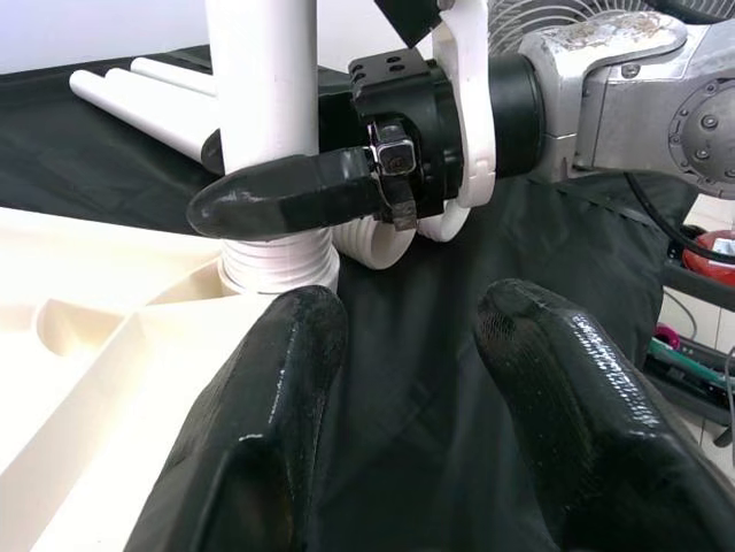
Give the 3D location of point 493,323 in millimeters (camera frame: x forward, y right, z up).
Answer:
(93, 23, -10)

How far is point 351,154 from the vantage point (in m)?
0.156

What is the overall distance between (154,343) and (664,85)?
21.0 cm

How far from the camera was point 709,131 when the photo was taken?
156 mm

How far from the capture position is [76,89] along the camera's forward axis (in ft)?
1.584

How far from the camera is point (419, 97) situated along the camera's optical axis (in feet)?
0.522

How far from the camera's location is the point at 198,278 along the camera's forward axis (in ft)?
0.672

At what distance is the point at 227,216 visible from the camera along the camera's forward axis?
157mm

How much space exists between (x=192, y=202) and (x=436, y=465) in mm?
138

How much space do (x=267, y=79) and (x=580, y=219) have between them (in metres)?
0.301

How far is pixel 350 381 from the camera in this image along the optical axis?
222mm

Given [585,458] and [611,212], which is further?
[611,212]

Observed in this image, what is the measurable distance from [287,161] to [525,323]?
106 mm

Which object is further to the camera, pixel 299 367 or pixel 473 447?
pixel 473 447

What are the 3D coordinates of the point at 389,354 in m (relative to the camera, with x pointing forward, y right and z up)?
(0.238, 0.008, -0.041)

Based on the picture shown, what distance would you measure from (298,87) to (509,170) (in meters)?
0.084

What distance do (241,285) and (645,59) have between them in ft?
0.557

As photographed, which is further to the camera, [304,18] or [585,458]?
[304,18]

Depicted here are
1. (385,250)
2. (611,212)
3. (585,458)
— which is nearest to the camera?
(585,458)

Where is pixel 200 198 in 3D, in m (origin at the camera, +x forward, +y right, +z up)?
(0.163, -0.061, 0.027)

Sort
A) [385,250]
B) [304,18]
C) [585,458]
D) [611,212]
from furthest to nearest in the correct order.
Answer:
[611,212] > [385,250] > [304,18] > [585,458]

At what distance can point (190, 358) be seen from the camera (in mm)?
189

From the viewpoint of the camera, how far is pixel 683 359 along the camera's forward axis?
0.924 m
